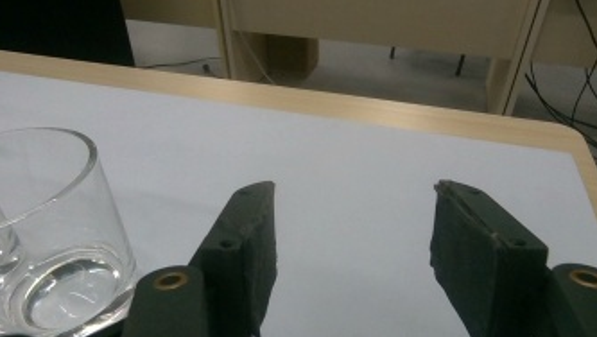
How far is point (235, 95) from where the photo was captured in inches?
17.95

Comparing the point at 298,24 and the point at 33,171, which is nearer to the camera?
the point at 33,171

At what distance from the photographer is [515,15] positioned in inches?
52.21

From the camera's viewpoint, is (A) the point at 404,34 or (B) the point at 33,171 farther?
(A) the point at 404,34

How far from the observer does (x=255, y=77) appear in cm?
205.3

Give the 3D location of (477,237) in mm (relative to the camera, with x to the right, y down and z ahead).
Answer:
(35, 14, 74)

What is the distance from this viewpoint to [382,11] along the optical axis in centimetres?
146.9

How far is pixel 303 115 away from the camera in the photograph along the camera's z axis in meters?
0.37

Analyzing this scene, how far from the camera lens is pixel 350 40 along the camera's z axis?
1580mm

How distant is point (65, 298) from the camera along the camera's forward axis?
0.17 metres

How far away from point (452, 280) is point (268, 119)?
295 millimetres

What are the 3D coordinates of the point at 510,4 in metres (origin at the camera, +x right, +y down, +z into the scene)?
(0.726, -0.562, 1.312)

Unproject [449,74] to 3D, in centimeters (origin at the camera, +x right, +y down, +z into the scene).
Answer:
(83.6, -52.1, 213.3)

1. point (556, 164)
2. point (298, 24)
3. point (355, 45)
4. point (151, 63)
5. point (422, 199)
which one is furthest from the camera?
point (355, 45)

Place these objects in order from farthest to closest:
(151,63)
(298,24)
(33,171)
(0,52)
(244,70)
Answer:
(151,63), (244,70), (298,24), (0,52), (33,171)

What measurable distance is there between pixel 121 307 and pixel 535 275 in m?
0.19

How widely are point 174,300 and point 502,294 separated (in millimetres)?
58

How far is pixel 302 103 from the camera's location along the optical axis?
0.44m

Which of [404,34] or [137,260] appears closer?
[137,260]

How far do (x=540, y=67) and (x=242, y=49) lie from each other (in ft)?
5.34

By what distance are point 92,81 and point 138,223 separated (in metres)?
0.32

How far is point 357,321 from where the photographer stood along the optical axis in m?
0.19

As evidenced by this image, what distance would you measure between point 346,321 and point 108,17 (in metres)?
1.52
